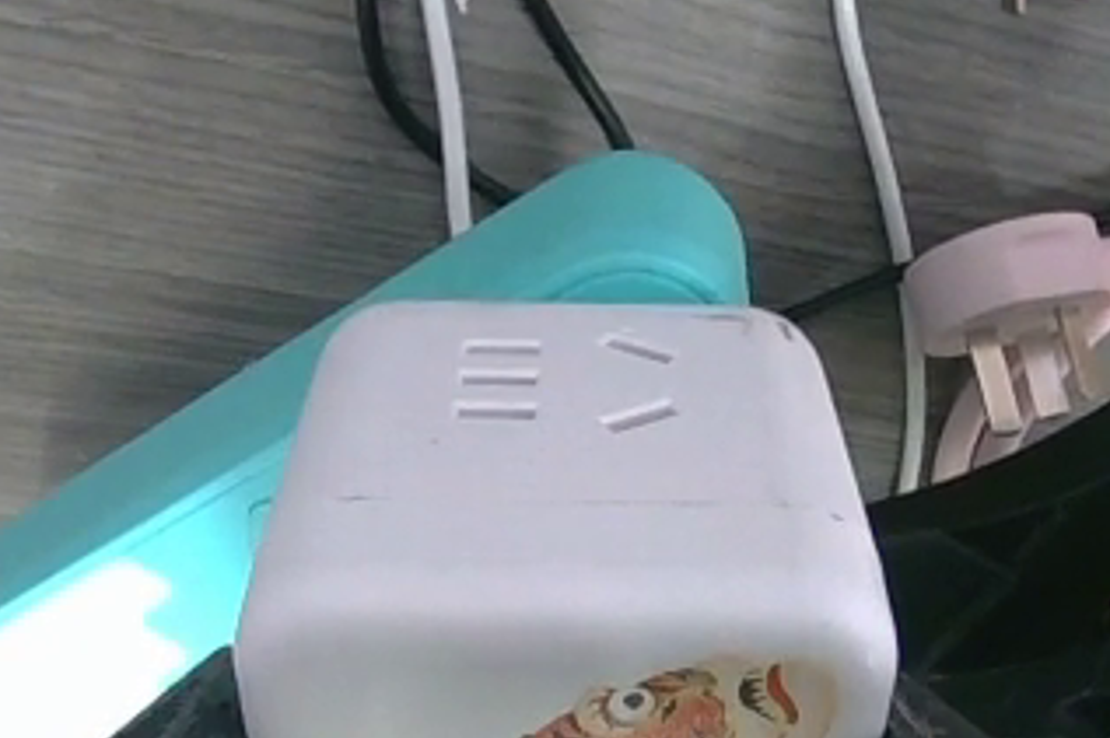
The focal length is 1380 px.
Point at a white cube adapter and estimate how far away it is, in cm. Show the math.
Pixel: (565, 659)
Edges: (239, 664), (894, 664)
Span in the image = 894 − 239 = 655 px
True span ≈ 5.4 cm
Distance from the camera = focal length × true span ÷ span in the image = 1380 × 5.4 ÷ 655 = 11.4 cm
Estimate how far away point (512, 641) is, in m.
0.113
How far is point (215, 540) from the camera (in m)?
0.180
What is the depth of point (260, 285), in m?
0.240
